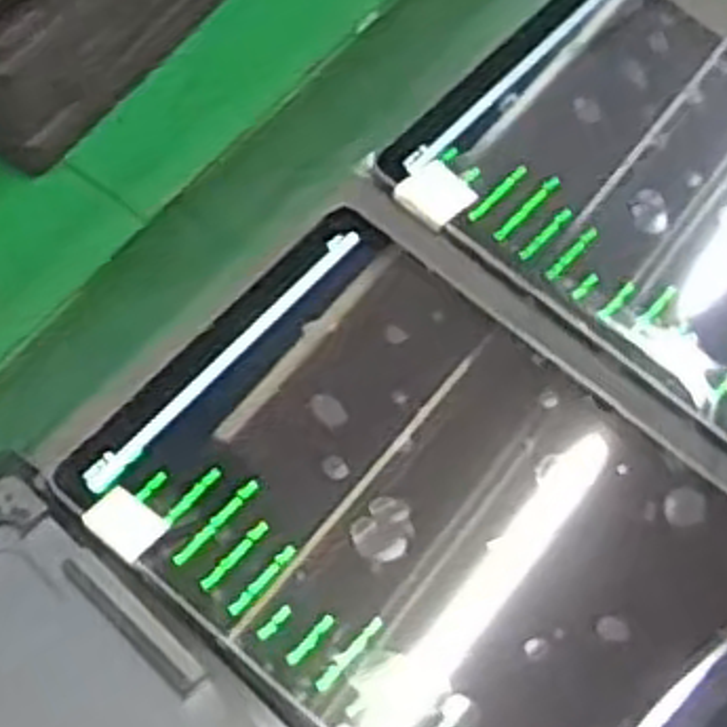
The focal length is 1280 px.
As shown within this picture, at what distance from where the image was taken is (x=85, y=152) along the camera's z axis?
22.74 inches

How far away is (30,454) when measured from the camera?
466 millimetres

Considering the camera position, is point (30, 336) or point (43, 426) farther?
point (30, 336)

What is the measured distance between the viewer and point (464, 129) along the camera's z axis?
0.55 meters

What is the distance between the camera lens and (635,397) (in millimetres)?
497

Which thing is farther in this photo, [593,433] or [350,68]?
[350,68]

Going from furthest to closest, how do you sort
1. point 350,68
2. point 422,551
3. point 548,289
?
point 350,68 → point 548,289 → point 422,551

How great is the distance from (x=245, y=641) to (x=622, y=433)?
162 millimetres

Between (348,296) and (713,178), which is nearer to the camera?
(348,296)

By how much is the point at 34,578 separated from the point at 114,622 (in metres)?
0.03

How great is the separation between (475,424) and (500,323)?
0.05m

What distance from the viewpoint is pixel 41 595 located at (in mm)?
436

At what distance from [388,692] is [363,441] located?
92 millimetres

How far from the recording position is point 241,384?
0.48 m

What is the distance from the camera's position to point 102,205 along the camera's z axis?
1.855 ft

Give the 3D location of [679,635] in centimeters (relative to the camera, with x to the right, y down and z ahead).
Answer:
(11.1, 9.6, 45.2)

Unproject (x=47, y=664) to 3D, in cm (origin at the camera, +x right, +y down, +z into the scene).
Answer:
(-10.8, 10.3, 42.8)

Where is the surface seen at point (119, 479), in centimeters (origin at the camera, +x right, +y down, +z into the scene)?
(-8.8, 4.2, 45.6)

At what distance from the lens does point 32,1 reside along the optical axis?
19.78 inches

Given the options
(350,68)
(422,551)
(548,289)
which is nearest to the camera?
(422,551)

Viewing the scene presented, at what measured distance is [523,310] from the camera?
50.9 cm

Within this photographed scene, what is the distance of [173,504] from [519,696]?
13.8 cm

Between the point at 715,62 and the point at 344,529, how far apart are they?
27.6 cm
